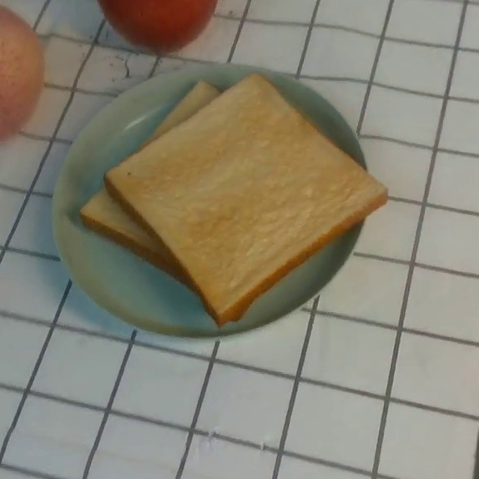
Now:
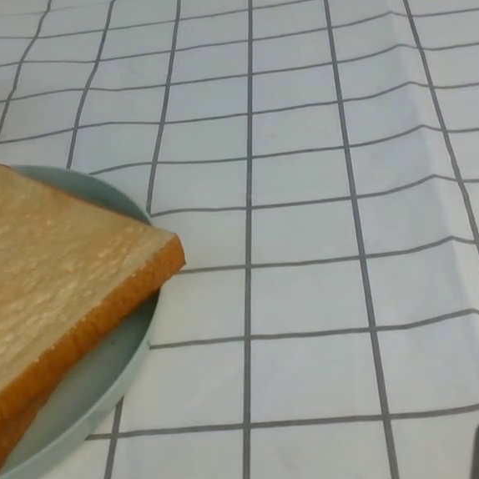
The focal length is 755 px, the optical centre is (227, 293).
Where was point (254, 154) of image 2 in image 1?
[451, 95]
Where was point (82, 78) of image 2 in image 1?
out of view
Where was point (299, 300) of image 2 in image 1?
[455, 243]
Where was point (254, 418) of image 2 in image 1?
[405, 325]
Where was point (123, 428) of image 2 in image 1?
[319, 308]
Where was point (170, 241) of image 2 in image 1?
[381, 194]
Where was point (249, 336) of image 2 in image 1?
[414, 263]
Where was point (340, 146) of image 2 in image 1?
out of view
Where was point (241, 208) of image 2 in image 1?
[429, 148]
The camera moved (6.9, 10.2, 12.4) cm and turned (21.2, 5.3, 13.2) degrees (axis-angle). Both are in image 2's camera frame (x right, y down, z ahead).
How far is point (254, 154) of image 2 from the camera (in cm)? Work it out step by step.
Match in image 1: (451, 95)
Lens distortion: small
Corrected for the turn = (451, 95) rotated by (-21.2, -5.3, -13.2) degrees = (353, 343)
Parallax in y = 343 − 154 = 189 px
Pixels from centre = 343 − 293 = 50 px
Depth = (focal length × move down − pixels from centre × move ahead) ÷ parallax = (755 × 10.2 − 50 × 12.4) ÷ 189 = (7701 − 620) ÷ 189 = 7081 ÷ 189 = 37.5 cm
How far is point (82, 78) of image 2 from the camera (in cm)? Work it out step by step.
Match in image 1: out of view, so can't triangulate
Depth by eye ≈ 45.2 cm
